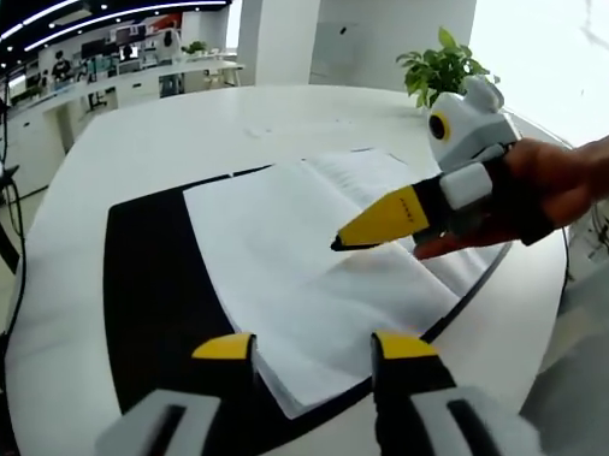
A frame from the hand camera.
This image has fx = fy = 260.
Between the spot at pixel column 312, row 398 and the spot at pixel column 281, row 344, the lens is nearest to the spot at pixel column 312, row 398.
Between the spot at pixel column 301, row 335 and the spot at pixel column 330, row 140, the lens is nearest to the spot at pixel column 301, row 335.
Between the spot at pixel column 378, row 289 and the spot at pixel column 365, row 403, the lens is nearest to the spot at pixel column 365, row 403.
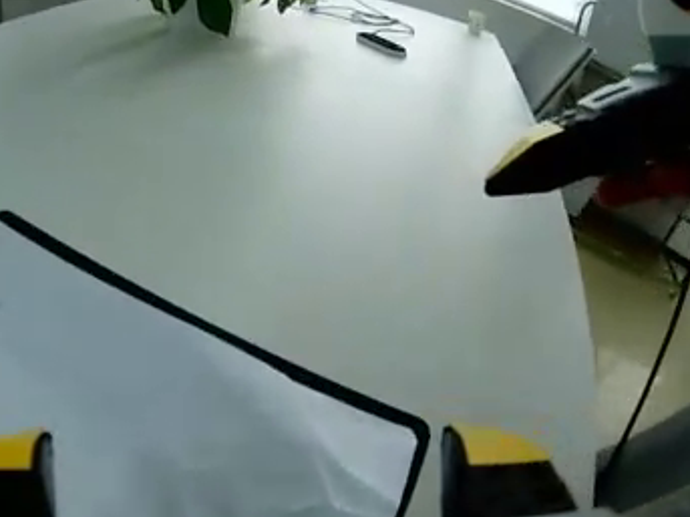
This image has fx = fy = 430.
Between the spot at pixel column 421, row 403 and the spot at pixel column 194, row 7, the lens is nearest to the spot at pixel column 421, row 403.
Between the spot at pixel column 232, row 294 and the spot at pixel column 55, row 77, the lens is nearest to the spot at pixel column 232, row 294.
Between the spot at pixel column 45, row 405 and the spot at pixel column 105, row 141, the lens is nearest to the spot at pixel column 45, row 405.
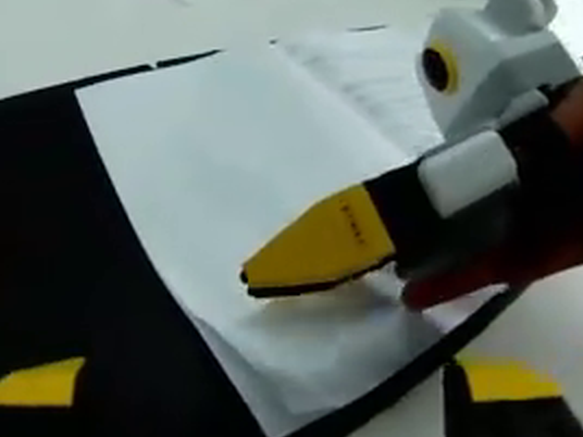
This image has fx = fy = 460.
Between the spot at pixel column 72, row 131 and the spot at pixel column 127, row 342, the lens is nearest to the spot at pixel column 127, row 342.
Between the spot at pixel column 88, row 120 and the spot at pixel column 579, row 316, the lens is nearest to the spot at pixel column 579, row 316.
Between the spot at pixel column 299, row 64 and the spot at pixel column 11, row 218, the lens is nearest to the spot at pixel column 11, row 218.
